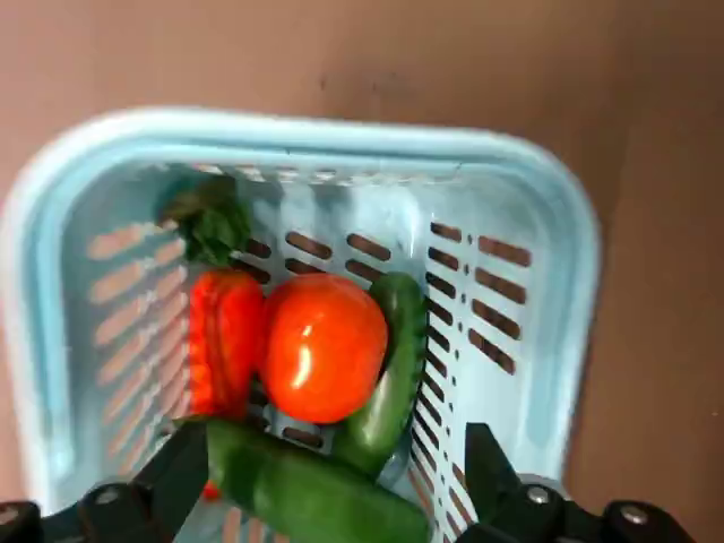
Depth-wise, of the tomato located at x=325, y=347 and pixel x=668, y=491, the nearer is the tomato located at x=325, y=347.
Depth-wise, of the basket located at x=543, y=341 and pixel x=626, y=473, the nearer is the basket located at x=543, y=341.
Depth-wise, of pixel x=253, y=380 and pixel x=287, y=377, the nearer is pixel x=287, y=377.
Depth-wise, of pixel x=27, y=413 and pixel x=101, y=95, the nearer is pixel x=27, y=413.
By my estimate, pixel x=595, y=152 is 32 centimeters from the camera.
Measured in 3D, the distance from the basket located at x=543, y=341 to the tomato located at x=325, y=347 is 11 centimeters.
